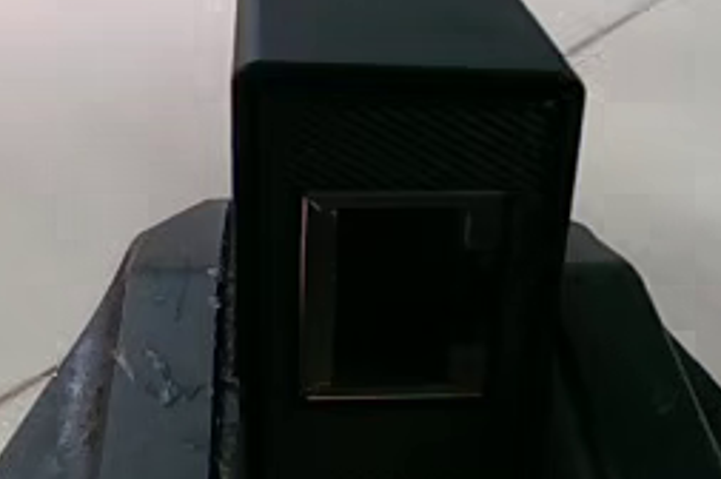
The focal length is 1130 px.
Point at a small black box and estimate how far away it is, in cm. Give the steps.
Position in the image: (406, 106)
Edges: (232, 342), (551, 349)
Apparent size = √((551 - 232)² + (349 - 342)²) = 319 px
Actual size ≈ 2.0 cm
Depth = focal length · actual size / apparent size = 1130 · 2.0 / 319 = 7.1 cm
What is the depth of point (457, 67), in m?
0.067
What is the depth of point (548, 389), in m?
0.071
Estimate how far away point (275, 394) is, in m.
0.071
